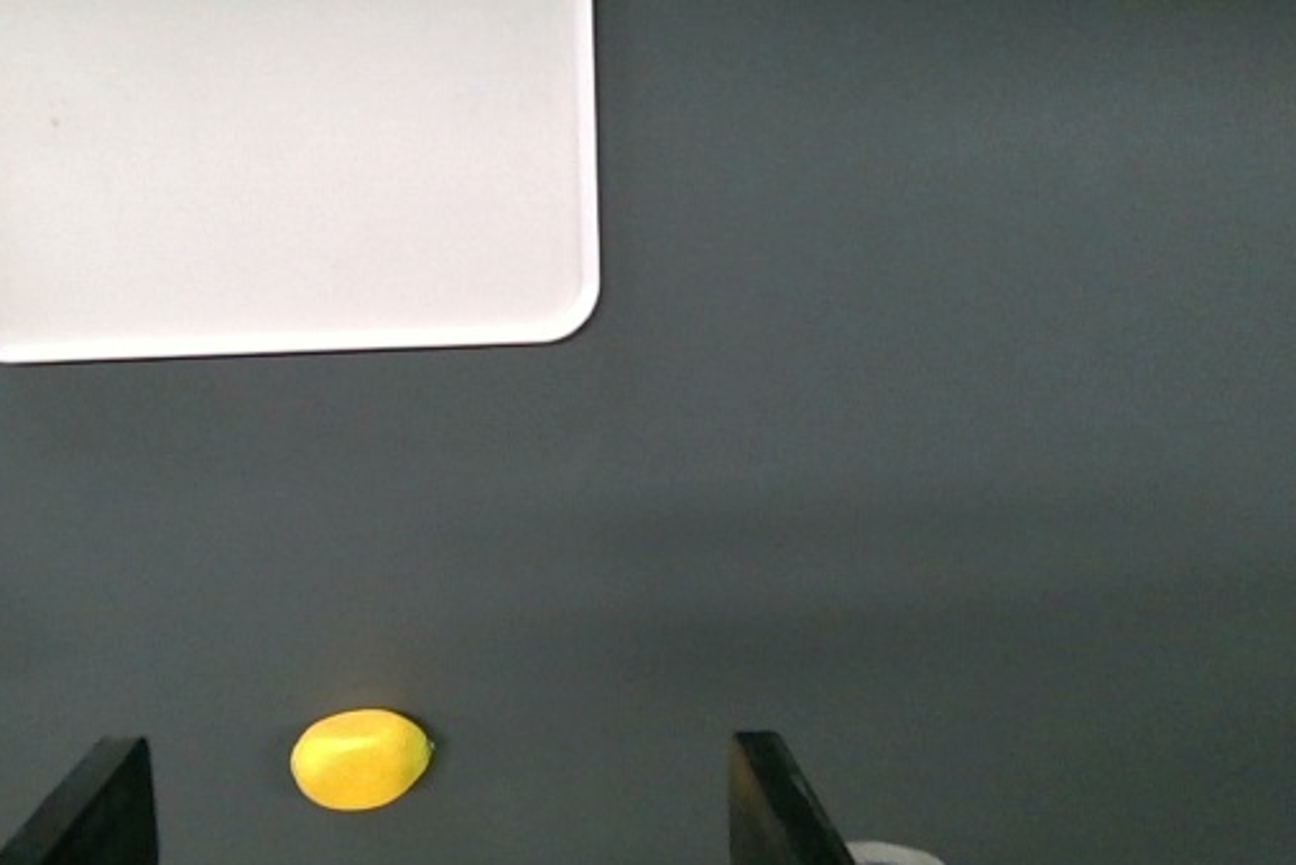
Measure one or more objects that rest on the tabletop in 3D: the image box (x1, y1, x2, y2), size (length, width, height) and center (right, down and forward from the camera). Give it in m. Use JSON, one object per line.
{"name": "yellow lemon", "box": [291, 709, 434, 811], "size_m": [0.082, 0.052, 0.039], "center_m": [-0.174, 0.198, 0.591]}

